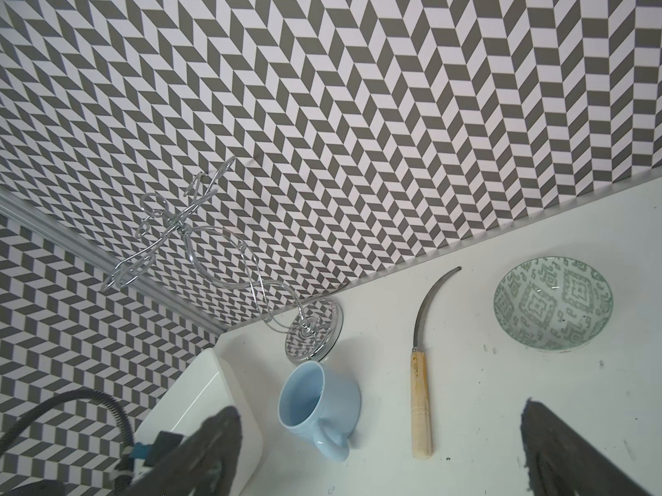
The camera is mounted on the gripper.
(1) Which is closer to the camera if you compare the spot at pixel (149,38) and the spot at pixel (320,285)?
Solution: Should be the spot at pixel (149,38).
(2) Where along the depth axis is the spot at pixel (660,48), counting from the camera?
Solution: It's roughly 11 in from the lens.
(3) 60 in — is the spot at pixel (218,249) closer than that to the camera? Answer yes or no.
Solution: yes
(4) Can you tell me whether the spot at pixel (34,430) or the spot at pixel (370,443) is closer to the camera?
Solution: The spot at pixel (370,443) is closest.
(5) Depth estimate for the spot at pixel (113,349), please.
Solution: It's 29 in away.
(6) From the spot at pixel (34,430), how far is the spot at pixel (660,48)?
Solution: Just about 45 in.
